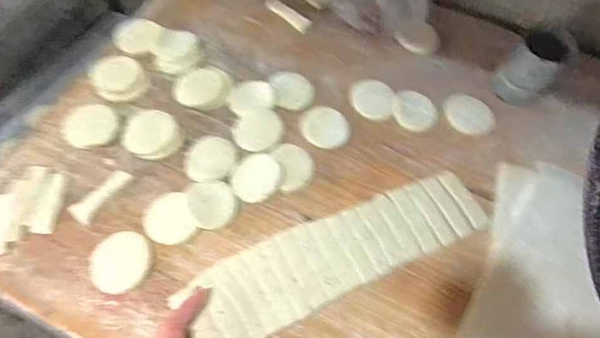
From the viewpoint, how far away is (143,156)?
0.596 m

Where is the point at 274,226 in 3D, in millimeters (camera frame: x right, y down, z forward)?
(-37, 83, 551)

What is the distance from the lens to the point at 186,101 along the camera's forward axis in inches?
25.37

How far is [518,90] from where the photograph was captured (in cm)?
66.6

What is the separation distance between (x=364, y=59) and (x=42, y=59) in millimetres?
872

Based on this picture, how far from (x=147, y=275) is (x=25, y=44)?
0.838 m

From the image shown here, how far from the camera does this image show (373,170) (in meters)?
0.606

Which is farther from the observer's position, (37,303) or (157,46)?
(157,46)

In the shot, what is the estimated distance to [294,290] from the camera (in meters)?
0.503

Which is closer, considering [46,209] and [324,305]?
[324,305]

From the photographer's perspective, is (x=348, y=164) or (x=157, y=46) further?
(x=157, y=46)

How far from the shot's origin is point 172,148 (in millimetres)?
599

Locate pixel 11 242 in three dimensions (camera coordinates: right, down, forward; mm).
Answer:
(-397, 101, 528)

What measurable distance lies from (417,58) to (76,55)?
92.6cm

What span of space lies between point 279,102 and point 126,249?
324 millimetres

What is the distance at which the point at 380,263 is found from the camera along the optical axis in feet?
1.724

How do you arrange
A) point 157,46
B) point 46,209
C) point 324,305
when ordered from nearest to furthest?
point 324,305
point 46,209
point 157,46

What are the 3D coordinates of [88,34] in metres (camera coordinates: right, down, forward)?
(-0.577, -0.366, 1.061)

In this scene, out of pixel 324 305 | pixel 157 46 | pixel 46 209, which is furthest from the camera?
pixel 157 46

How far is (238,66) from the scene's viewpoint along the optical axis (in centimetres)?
70.9

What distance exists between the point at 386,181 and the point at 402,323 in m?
0.208

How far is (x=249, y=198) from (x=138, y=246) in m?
0.167

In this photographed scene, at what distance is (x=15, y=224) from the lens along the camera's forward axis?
53.7 centimetres
